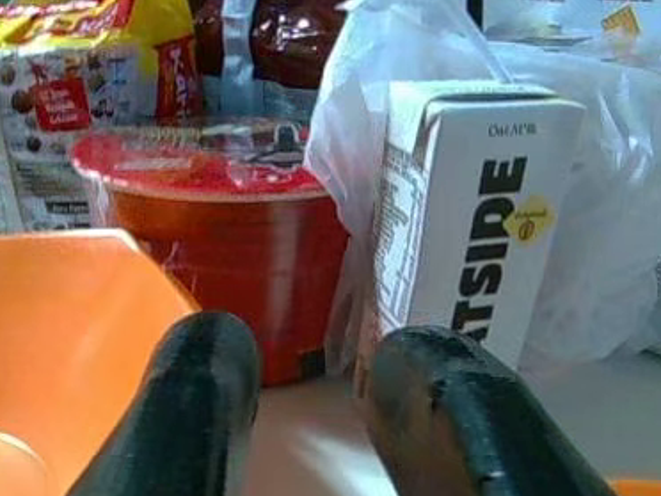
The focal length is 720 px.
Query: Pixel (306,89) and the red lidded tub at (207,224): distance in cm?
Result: I get 12.1 centimeters.
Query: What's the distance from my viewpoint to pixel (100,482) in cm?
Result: About 6.2 centimeters.
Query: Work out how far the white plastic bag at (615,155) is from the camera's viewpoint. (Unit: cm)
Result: The depth is 21.8 centimeters.
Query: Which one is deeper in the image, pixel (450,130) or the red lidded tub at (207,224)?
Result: The red lidded tub at (207,224) is the farther one.
